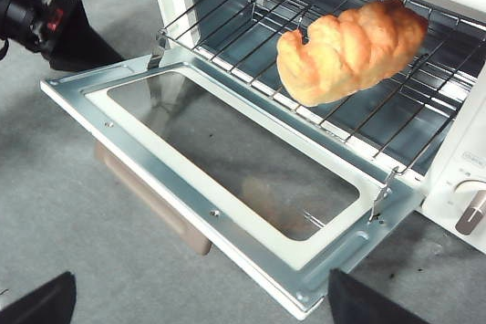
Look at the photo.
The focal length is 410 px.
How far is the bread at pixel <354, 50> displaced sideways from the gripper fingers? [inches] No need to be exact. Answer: right by 4
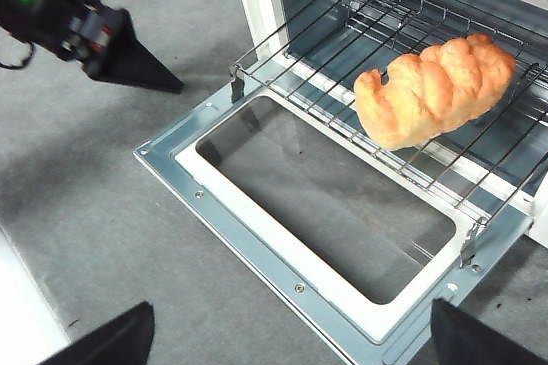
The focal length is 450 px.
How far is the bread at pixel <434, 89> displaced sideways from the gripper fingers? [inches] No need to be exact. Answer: right by 4
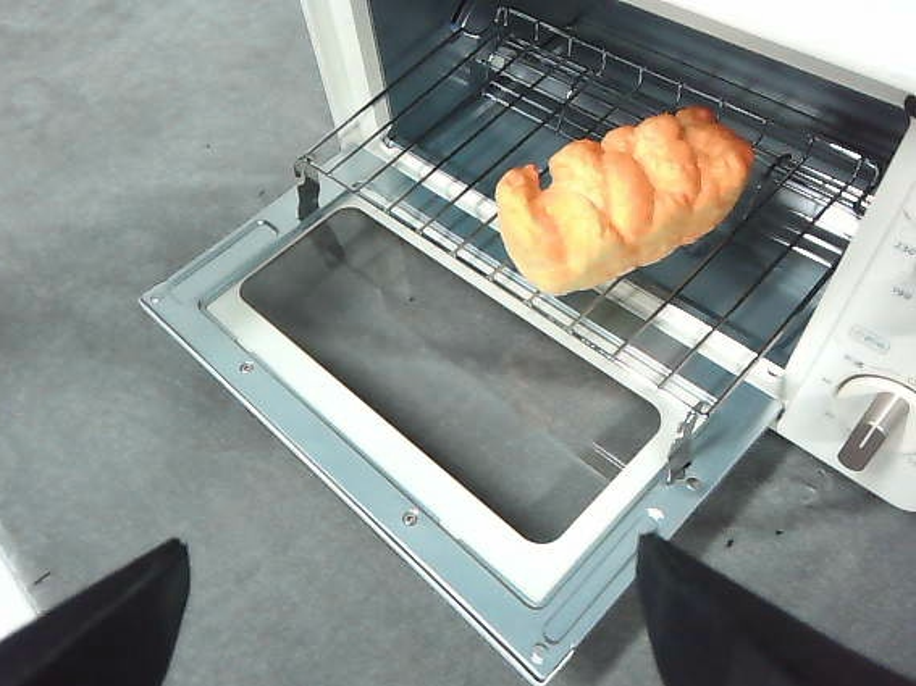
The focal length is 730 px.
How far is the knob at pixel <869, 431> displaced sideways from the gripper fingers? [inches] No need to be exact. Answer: right by 6
